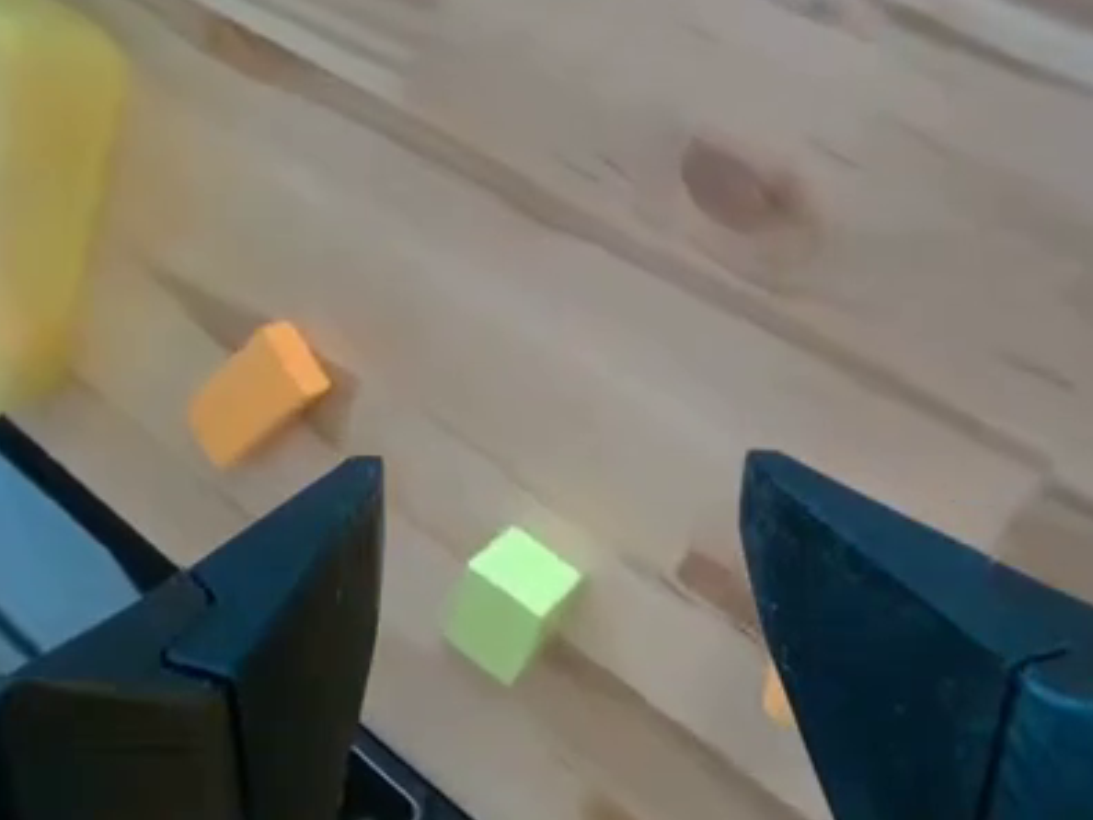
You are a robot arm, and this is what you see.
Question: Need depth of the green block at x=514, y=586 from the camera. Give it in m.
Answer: about 0.274 m

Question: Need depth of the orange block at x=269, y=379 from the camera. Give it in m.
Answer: about 0.325 m

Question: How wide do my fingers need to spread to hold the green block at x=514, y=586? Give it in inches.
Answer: about 1.2 in

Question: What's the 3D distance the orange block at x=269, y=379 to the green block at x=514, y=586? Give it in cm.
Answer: about 11.8 cm

